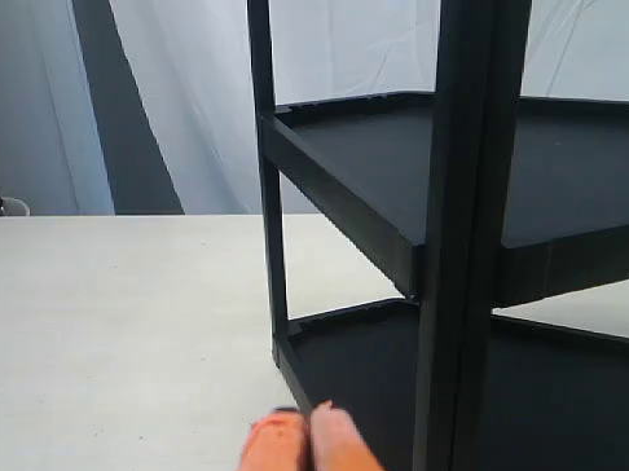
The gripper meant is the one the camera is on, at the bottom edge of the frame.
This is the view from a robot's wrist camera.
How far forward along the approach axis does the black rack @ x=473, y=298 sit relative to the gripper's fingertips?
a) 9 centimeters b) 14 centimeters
a
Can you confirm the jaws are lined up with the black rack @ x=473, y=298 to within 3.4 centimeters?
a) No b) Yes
a
